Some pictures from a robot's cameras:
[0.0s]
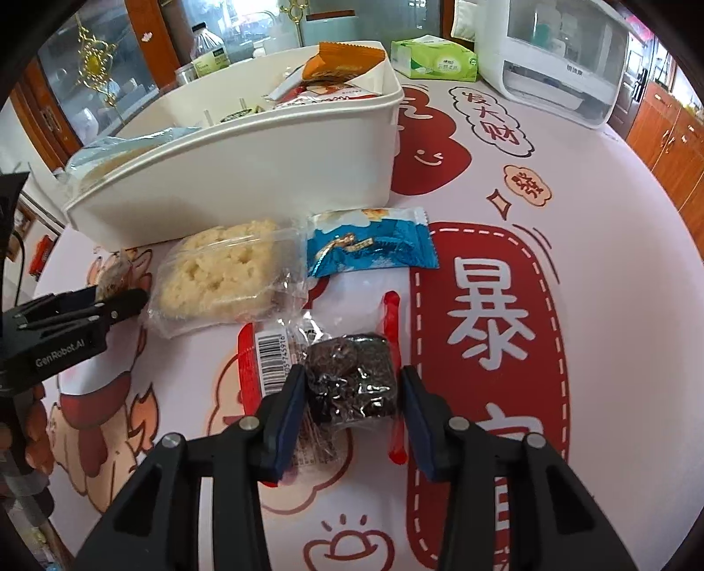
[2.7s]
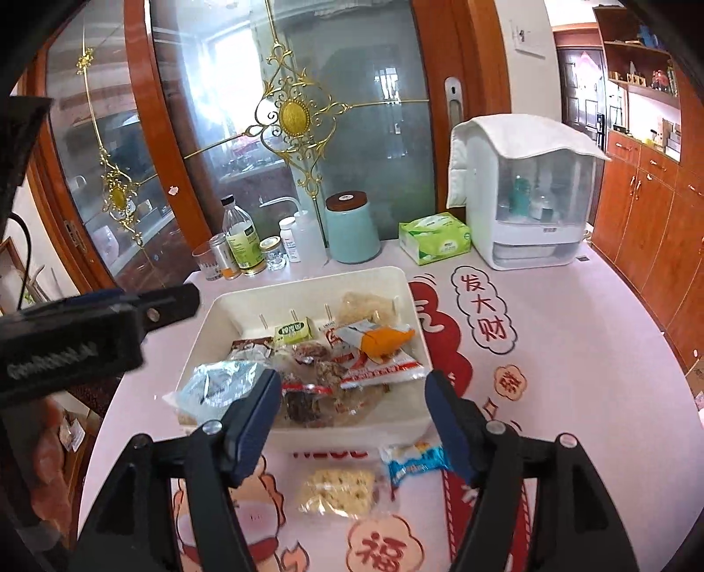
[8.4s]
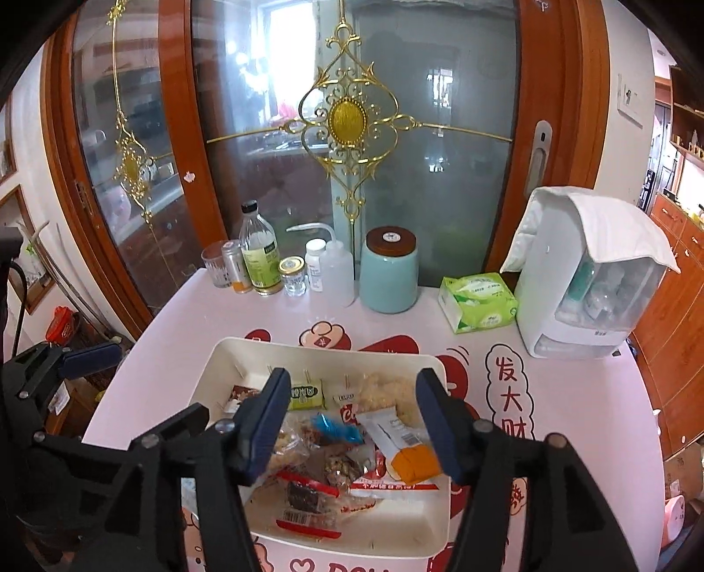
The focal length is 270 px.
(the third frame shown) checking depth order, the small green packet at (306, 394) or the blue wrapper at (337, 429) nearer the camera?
The blue wrapper
